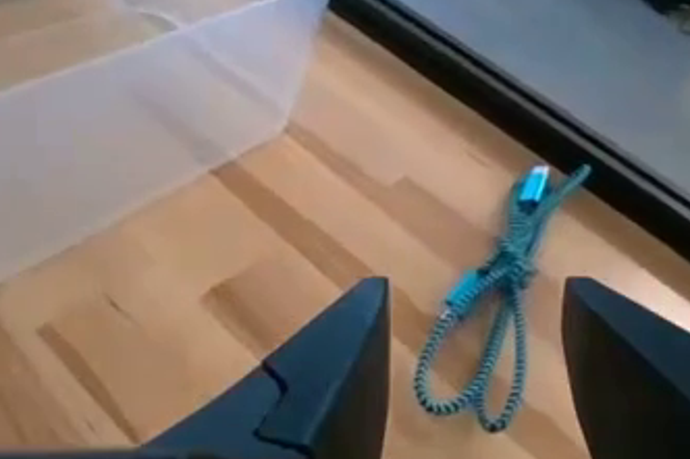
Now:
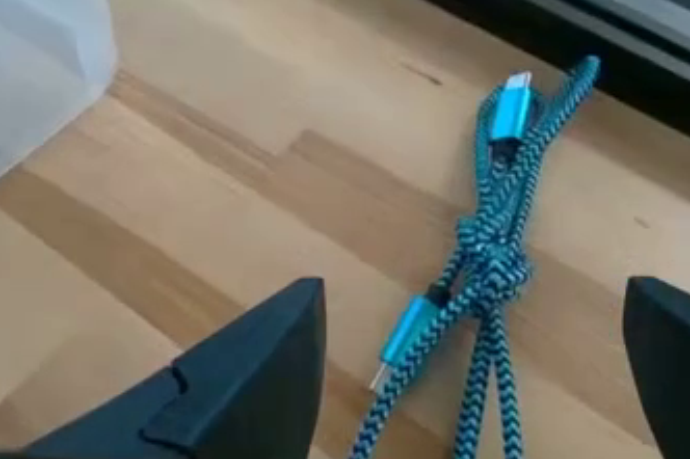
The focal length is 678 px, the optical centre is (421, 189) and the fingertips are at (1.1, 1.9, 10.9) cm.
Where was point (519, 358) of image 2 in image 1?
[527, 318]
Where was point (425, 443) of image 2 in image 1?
[464, 353]
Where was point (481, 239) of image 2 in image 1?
[512, 246]
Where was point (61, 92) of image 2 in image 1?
[261, 126]
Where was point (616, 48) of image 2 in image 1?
[602, 164]
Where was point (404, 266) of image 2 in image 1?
[457, 261]
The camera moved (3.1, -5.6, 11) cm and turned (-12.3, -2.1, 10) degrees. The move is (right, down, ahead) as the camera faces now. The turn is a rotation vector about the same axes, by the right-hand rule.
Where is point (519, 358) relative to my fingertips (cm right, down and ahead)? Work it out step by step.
In image 1: (527, 318)
Lens distortion: small
Corrected for the turn = (527, 318) rotated by (12.3, 2.1, -10) degrees = (559, 150)
Disparity in y = 150 - 358 = -208 px
Pixels from centre = 150 - 189 = -39 px
Depth = (focal length * move down - pixels from centre * move ahead) / disparity = (678 * (-5.6) - (-39) * 11) / (-208) = (-3796.8 - (-429)) / (-208) = -3367.8 / (-208) = 16.2 cm
Right of the camera = (x - centre x) * depth / focal length = (519 - 421) * 16.2 / 678 = 2.3 cm
Down from the camera = (y - centre y) * depth / focal length = (358 - 189) * 16.2 / 678 = 4.0 cm
From the fingertips = (right, down, depth) - fingertips = (2.3, 4.0, 16.2) - (1.1, 1.9, 10.9) = (1.2, 2.1, 5.3) cm
Would closing now pinch that exact spot? no
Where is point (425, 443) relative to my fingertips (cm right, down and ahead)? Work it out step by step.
In image 1: (464, 353)
Lens distortion: small
Corrected for the turn = (464, 353) rotated by (12.3, 2.1, -10) degrees = (502, 194)
Disparity in y = 194 - 443 = -249 px
Pixels from centre = 194 - 189 = 5 px
Depth = (focal length * move down - pixels from centre * move ahead) / disparity = (678 * (-5.6) - 5 * 11) / (-249) = (-3796.8 - 55) / (-249) = -3851.8 / (-249) = 15.5 cm
Right of the camera = (x - centre x) * depth / focal length = (425 - 421) * 15.5 / 678 = 0.1 cm
Down from the camera = (y - centre y) * depth / focal length = (443 - 189) * 15.5 / 678 = 5.8 cm
From the fingertips = (right, down, depth) - fingertips = (0.1, 5.8, 15.5) - (1.1, 1.9, 10.9) = (-1.0, 3.9, 4.6) cm
Would closing now pinch that exact spot? no
